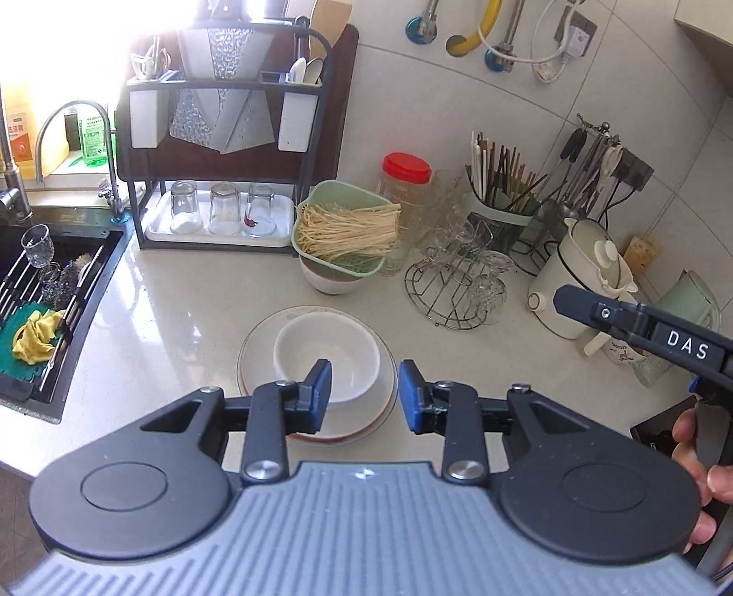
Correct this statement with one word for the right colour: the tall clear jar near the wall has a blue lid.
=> Red
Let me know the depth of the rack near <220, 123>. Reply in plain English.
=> 41.4 cm, roughly.
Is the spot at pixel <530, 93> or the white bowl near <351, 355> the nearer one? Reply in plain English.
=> The nearer one is the white bowl near <351, 355>.
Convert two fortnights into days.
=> Two fortnights are equal to 28 days.
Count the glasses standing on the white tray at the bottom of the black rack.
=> Three glasses
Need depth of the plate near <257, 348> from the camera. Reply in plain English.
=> I'd estimate 42.7 cm.
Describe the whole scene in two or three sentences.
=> A pale kitchen counter holds a white bowl on a plate, a green basket of thin beige strips, and a black rack with glasses on a tray. A dark sink is on the left, while chopsticks, utensils and pots stand along the tiled wall on the right. A black gripper with blue tips reaches in from the bottom of the view.
